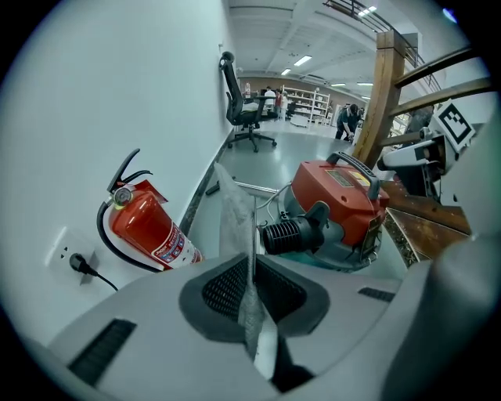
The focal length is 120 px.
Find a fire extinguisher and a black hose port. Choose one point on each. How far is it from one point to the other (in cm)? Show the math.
Fire extinguisher: at (145, 228), depth ≈ 19.9 cm
Black hose port: at (293, 234), depth ≈ 16.7 cm
Gap in the image plane ≈ 29.0 cm
Depth gap = 19.9 - 16.7 = 3.2 cm
Straight-line distance = √(gap in the image plane² + depth gap²) = √(29.0² + 3.2²) = 29.2 cm
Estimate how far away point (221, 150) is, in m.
1.298
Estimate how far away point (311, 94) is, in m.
3.985
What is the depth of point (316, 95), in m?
3.983
